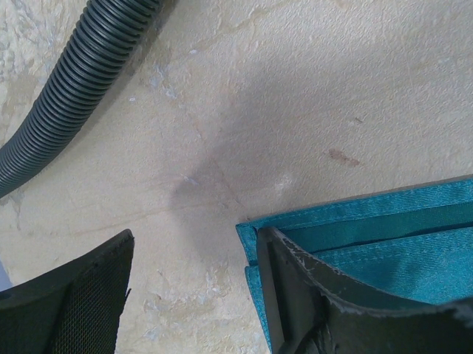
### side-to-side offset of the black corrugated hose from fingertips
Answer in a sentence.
The arm's lateral step to align the jaws with the black corrugated hose is 3.5 cm to the left.

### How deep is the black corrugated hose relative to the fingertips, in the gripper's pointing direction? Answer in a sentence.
Projected onto the approach axis, the distance from the fingertips to the black corrugated hose comes to 5.6 cm.

